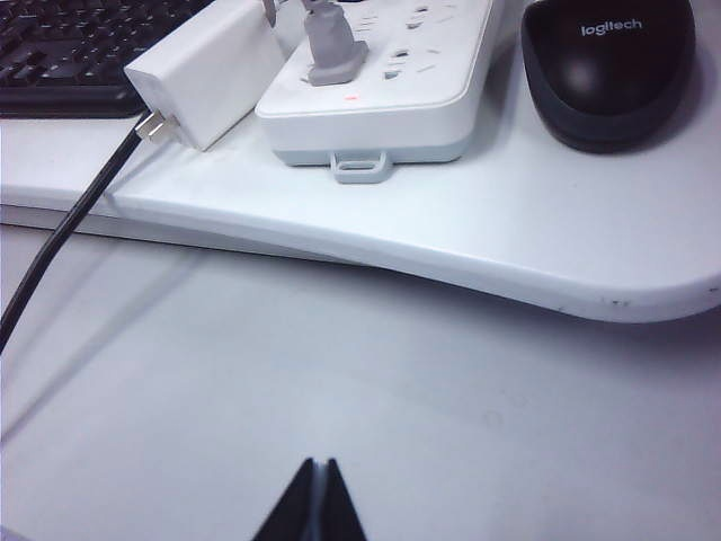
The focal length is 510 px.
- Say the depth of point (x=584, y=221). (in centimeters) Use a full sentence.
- From the viewpoint of this photo, point (x=584, y=221) is 17.2 centimetres away.
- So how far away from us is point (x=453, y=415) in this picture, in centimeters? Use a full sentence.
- Relative to the camera, point (x=453, y=415) sits at a depth of 19.7 centimetres.
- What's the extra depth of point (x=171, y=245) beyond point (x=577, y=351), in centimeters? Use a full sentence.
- The extra depth of point (x=171, y=245) over point (x=577, y=351) is 9.6 centimetres.
